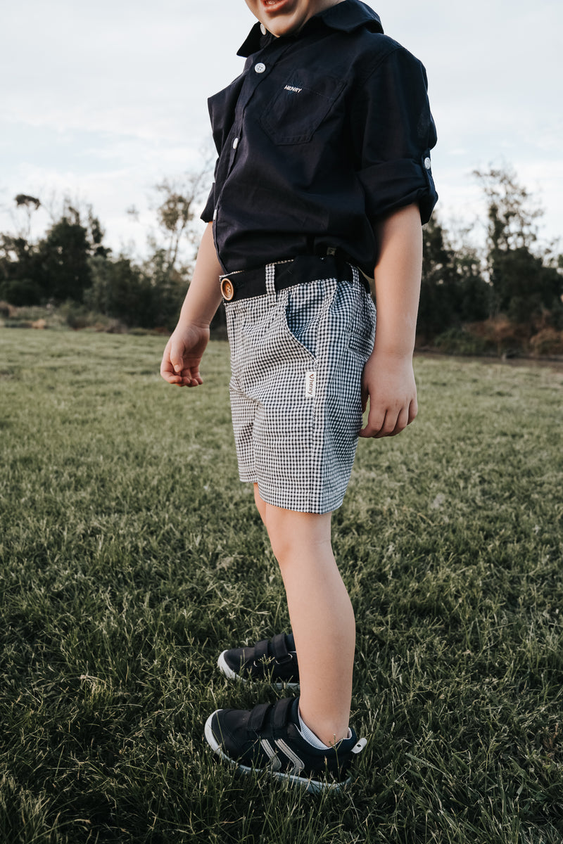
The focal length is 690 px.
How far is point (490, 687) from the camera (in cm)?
94.7
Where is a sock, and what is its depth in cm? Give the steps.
Position in the image: (313, 737)
Edges: (299, 727), (350, 738)
Size in the image = √((350 - 299)² + (738 - 727)²) = 52 px
Physical size ≈ 6.0 cm
Depth = focal length × physical size / size in the image = 690 × 6.0 / 52 = 79.6 cm
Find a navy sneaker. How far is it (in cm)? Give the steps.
Position in the image: (279, 746)
Edges: (207, 721), (348, 768)
Size in the image = √((348 - 207)² + (768 - 721)²) = 149 px
Physical size ≈ 17.4 cm
Depth = focal length × physical size / size in the image = 690 × 17.4 / 149 = 80.6 cm
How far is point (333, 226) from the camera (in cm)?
78.1
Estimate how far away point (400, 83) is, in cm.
78.5
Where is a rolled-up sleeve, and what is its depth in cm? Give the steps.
Position in the image: (395, 136)
Edges: (393, 50), (395, 209)
Size in the image = √((395 - 393)² + (209 - 50)²) = 159 px
Physical size ≈ 18.0 cm
Depth = focal length × physical size / size in the image = 690 × 18.0 / 159 = 78.1 cm
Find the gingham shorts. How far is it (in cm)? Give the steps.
Position in the image: (299, 387)
Edges: (292, 509), (307, 279)
Size in the image = √((307 - 292)² + (509 - 279)²) = 230 px
Physical size ≈ 25.9 cm
Depth = focal length × physical size / size in the image = 690 × 25.9 / 230 = 77.7 cm
